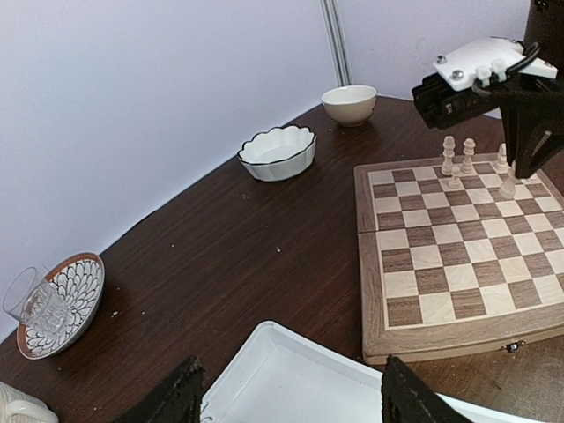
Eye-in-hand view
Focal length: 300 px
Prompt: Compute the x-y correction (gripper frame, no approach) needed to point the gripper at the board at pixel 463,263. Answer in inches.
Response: right 6.7 and down 2.3

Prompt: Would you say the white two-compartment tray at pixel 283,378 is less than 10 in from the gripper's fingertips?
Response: yes

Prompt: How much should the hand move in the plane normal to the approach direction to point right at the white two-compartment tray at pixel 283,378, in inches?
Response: left 0.3 and down 5.7

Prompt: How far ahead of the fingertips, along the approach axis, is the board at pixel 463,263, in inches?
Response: 6.2

